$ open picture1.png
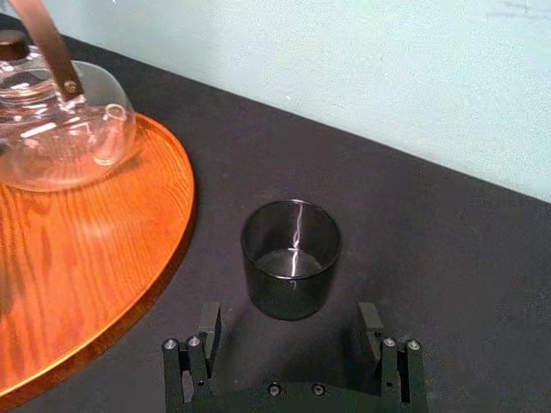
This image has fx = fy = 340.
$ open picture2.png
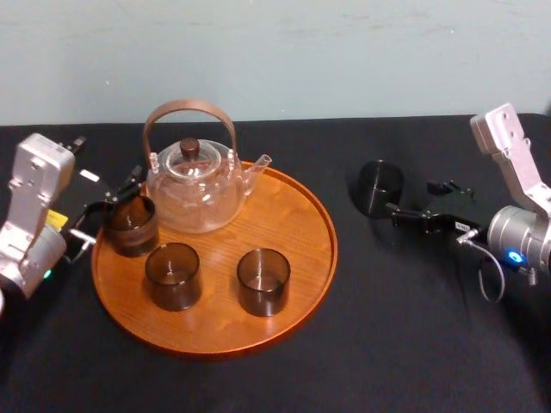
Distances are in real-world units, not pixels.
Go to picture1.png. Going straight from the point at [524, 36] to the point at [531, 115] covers 67 millimetres.
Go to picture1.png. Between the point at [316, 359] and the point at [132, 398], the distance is 116 millimetres.
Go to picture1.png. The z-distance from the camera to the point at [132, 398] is 205 millimetres.
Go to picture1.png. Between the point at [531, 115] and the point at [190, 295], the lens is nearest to the point at [190, 295].
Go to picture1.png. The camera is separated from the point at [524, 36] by 261 millimetres.
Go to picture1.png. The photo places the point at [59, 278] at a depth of 257 millimetres.
